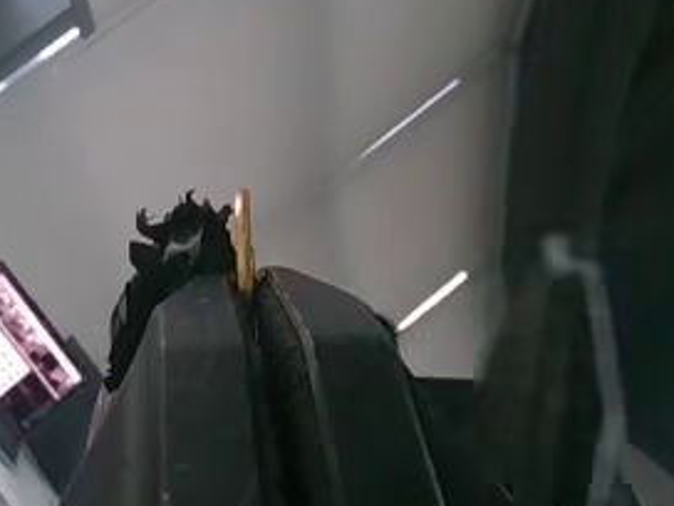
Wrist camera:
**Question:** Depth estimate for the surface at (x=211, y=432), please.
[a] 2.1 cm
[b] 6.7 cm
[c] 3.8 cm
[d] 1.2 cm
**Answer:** b

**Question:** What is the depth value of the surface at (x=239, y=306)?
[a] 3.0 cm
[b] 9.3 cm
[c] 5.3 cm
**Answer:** b

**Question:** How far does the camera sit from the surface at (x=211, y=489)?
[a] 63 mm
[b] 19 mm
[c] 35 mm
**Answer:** a

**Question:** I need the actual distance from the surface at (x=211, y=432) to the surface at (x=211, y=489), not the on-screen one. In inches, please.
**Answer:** 0.2 in

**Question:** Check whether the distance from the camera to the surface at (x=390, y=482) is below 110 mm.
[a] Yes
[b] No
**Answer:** a

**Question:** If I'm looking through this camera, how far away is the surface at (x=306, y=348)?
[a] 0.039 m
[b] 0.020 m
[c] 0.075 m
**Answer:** c

